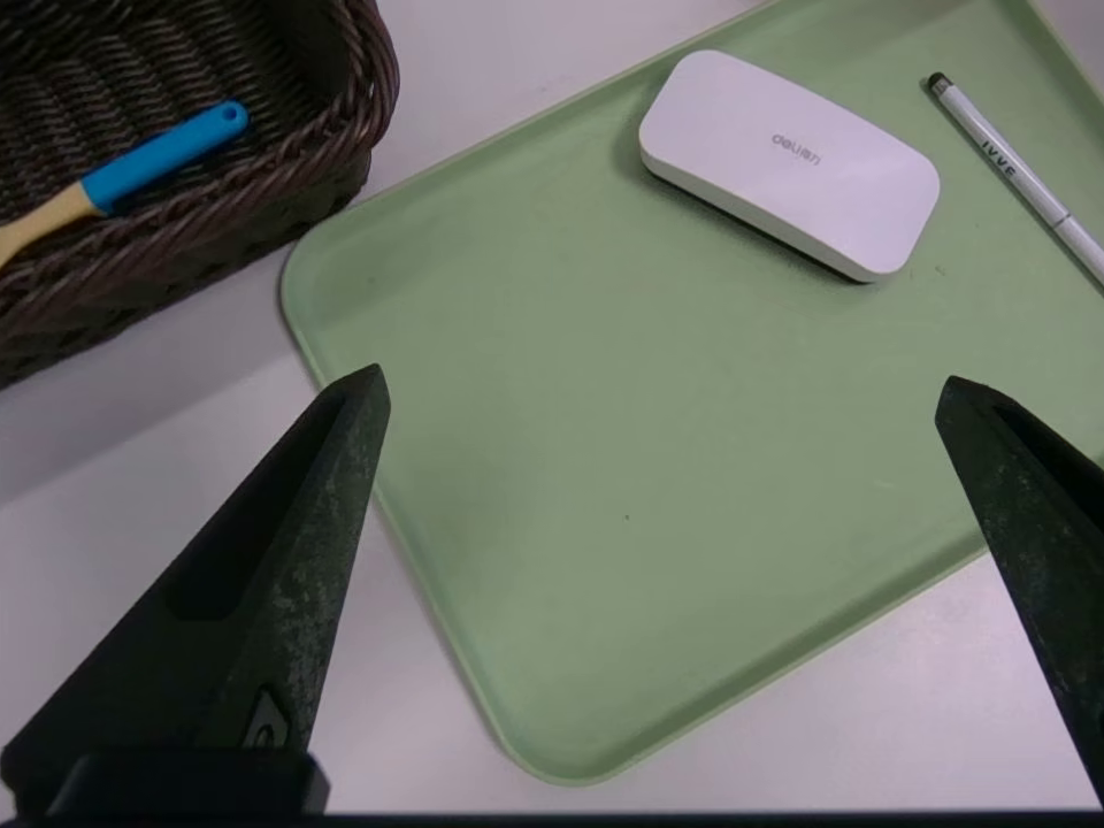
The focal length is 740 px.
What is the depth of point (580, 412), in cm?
32.8
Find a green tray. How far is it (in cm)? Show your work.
Position in the image: (673, 501)
Endpoints: (614, 79), (916, 591)
Apparent size = √((916 − 614)² + (591 − 79)²) = 594 px
Real size ≈ 27.1 cm
Distance = focal length × real size / apparent size = 740 × 27.1 / 594 = 33.8 cm
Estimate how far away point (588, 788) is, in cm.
30.2
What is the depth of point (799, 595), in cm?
31.4
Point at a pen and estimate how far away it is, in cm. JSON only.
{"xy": [968, 119], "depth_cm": 34.7}
